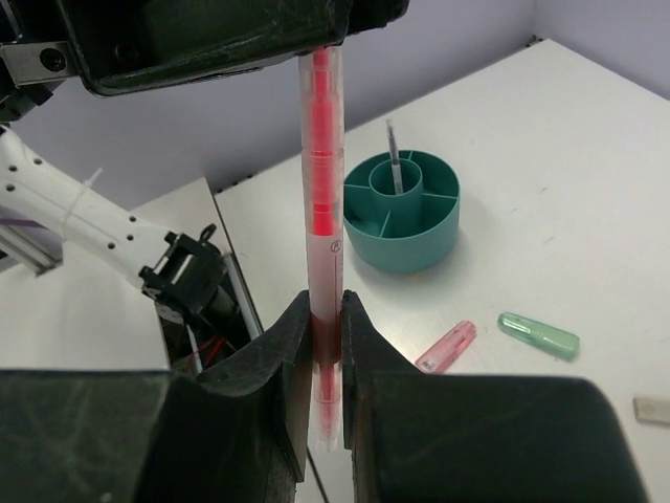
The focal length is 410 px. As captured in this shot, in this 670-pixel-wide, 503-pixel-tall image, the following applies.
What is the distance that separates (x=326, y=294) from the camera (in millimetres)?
122

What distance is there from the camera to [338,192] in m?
0.106

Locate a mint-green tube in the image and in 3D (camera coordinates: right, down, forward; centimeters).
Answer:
[538,334], at (21.4, 9.5, 45.0)

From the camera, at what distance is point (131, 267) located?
418mm

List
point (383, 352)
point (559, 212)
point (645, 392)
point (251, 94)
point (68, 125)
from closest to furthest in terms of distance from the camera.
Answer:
1. point (383, 352)
2. point (645, 392)
3. point (559, 212)
4. point (68, 125)
5. point (251, 94)

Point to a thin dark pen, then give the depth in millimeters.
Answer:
(395, 157), 492 millimeters

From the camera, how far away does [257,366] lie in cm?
8.1

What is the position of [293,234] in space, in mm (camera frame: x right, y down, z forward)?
(-77, -21, 624)

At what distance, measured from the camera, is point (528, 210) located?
0.560 m

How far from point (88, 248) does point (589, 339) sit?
0.543 metres

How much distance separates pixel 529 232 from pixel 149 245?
46.3cm

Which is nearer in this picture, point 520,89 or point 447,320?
point 447,320

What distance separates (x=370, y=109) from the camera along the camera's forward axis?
0.792 m

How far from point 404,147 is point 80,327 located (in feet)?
1.884

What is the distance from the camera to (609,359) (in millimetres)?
428

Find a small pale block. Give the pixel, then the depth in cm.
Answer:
(651, 409), 38.6 cm

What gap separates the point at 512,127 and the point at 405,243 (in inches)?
13.32

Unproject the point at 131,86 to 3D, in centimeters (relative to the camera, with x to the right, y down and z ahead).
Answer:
(-5.6, -4.3, 10.7)

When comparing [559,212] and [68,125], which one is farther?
[68,125]

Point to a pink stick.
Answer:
[446, 347]

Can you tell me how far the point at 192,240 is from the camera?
1.476ft
